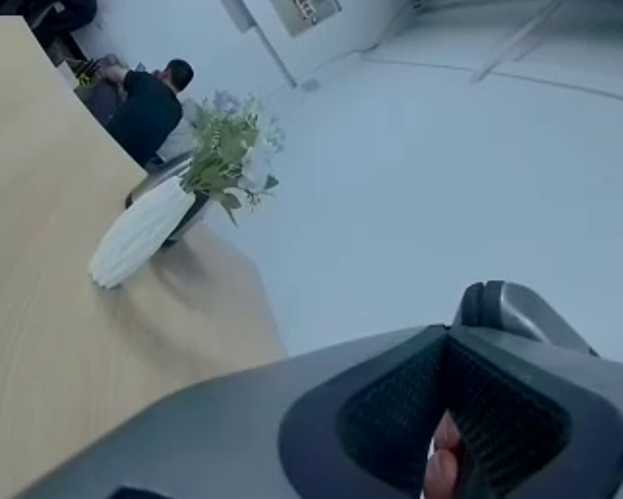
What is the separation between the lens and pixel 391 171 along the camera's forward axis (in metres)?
1.031

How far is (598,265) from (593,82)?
33.17 inches

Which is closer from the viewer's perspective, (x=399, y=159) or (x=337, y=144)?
(x=399, y=159)

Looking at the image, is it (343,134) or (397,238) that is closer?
(397,238)

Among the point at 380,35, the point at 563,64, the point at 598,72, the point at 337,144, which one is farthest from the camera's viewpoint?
the point at 380,35

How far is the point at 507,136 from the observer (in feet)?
2.490

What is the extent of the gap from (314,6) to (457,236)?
2.630 metres

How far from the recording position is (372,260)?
0.830 meters

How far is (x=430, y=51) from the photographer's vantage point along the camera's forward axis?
162.8 cm

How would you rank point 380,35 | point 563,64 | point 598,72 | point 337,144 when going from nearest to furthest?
point 598,72
point 563,64
point 337,144
point 380,35

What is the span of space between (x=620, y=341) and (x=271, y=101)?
284.4cm

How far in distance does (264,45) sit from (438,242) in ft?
8.248

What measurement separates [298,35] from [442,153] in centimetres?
219.4

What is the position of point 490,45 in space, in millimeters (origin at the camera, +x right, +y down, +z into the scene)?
(951, -1199, 1204)

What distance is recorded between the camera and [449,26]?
5.879ft

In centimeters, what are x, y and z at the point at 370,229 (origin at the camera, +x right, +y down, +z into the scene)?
(17.9, -6.1, 91.1)

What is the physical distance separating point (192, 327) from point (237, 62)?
251.2 cm

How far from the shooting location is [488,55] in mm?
1142

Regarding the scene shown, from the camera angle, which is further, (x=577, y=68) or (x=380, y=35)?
(x=380, y=35)

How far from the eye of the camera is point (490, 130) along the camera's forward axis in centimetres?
82.4

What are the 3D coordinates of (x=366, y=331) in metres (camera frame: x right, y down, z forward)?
(0.121, 0.198, 0.704)

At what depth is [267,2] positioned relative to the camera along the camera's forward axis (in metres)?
2.117

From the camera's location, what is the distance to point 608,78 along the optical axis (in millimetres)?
571
